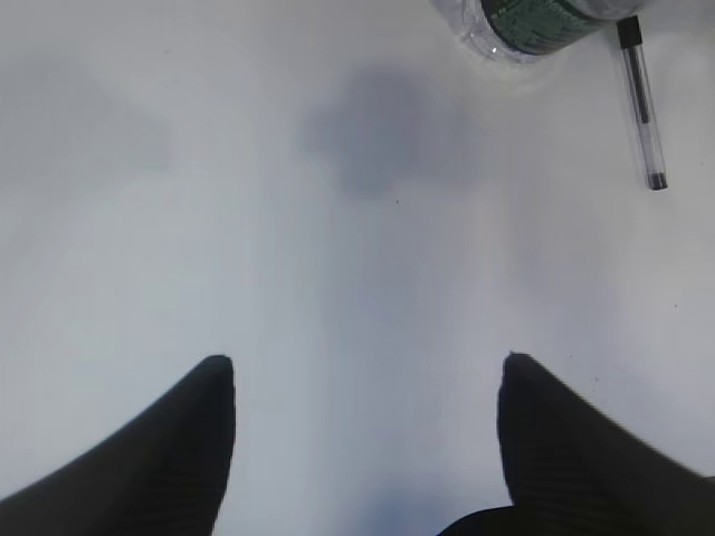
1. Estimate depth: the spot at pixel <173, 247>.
about 276 mm
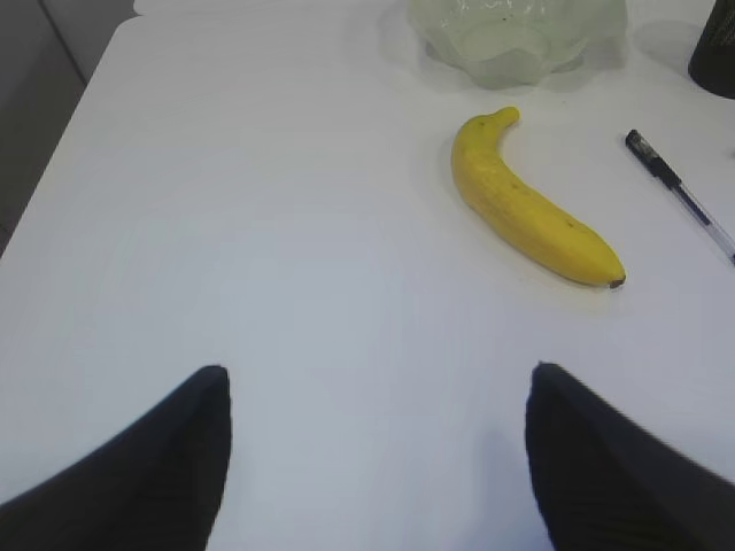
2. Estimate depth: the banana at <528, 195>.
about 417 mm
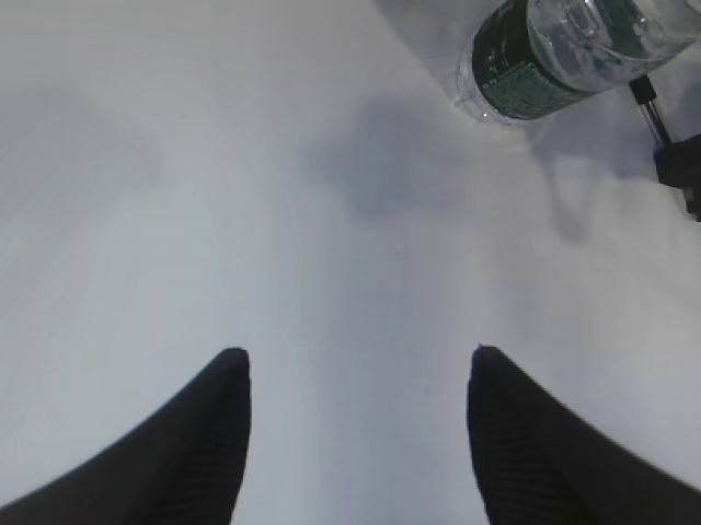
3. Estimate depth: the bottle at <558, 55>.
about 228 mm
